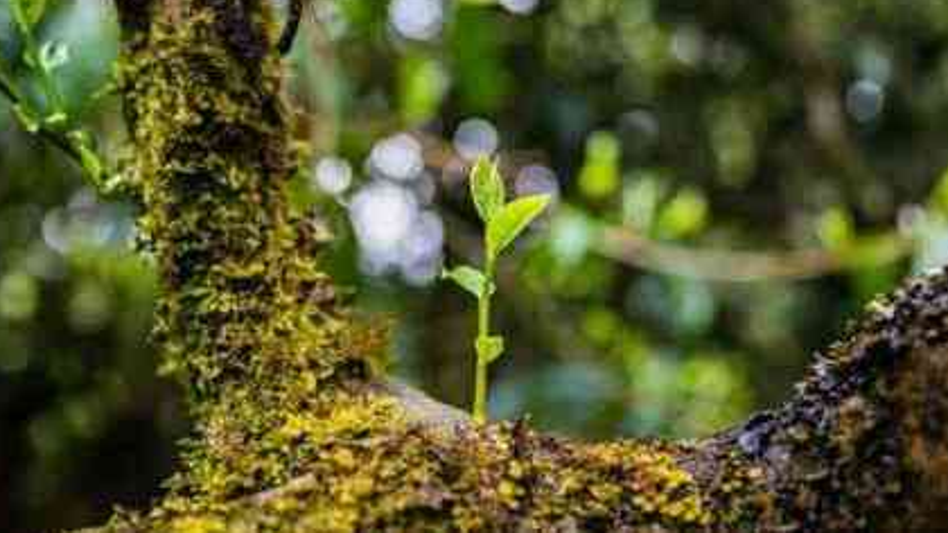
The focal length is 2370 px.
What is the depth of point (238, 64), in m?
0.82
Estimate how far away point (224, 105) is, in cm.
81.0
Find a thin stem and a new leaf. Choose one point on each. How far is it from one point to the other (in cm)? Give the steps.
Thin stem: pixel (481, 342), depth ~ 77.0 cm
New leaf: pixel (513, 222), depth ~ 78.6 cm
Difference in the image plane ~ 4.0 cm
Depth difference = 78.6 - 77.0 = 1.6 cm
Straight-line distance = sqrt(difference in the image plane**2 + depth difference**2) = sqrt(4.0**2 + 1.6**2) = 4.3 cm
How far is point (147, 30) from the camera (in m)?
0.83
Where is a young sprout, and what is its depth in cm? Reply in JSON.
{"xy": [484, 276], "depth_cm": 78.0}
